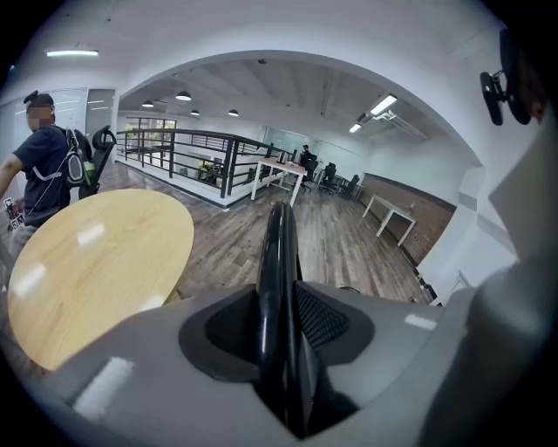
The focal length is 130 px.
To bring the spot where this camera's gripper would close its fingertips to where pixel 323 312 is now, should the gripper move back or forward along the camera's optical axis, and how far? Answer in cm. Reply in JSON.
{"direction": "back", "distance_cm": 4.1}

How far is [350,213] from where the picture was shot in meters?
3.502

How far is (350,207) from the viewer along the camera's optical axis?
13.572 feet

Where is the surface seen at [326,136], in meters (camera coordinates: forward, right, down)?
(4.719, 2.151, -3.431)

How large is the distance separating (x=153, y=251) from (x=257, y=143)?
2.460 m

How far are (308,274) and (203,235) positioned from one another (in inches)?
44.60

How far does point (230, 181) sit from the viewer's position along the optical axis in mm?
1892

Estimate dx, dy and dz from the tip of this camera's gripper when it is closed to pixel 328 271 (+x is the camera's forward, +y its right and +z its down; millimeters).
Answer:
(1201, 573, 509)

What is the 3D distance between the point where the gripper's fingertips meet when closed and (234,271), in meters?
1.046

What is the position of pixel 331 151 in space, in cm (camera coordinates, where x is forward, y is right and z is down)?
(492.1, 240.4, -285.8)

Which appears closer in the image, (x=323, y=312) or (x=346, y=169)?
(x=323, y=312)

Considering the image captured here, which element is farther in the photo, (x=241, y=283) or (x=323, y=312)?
(x=241, y=283)

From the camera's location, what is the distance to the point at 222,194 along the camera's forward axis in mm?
1854

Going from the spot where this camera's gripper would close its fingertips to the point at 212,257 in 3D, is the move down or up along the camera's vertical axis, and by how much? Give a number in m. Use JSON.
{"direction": "down", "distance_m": 0.283}

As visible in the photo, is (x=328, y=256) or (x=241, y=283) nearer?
(x=241, y=283)

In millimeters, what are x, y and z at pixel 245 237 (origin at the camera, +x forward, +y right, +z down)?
(1427, -324, 207)

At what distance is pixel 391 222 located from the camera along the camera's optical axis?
118.07 inches

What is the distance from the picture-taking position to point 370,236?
247.5 centimetres

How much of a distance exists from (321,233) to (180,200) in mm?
2214

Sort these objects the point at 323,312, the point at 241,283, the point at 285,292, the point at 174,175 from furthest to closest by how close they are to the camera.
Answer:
the point at 174,175 > the point at 241,283 > the point at 285,292 > the point at 323,312

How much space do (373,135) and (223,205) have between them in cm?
636.8

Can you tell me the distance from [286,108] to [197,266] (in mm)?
6198

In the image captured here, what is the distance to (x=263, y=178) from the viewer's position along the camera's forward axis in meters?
3.491

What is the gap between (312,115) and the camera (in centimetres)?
446.0

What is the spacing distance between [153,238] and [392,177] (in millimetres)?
5230

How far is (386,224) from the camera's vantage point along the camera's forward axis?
315.3 cm

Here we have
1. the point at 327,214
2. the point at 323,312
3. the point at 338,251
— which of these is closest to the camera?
the point at 323,312
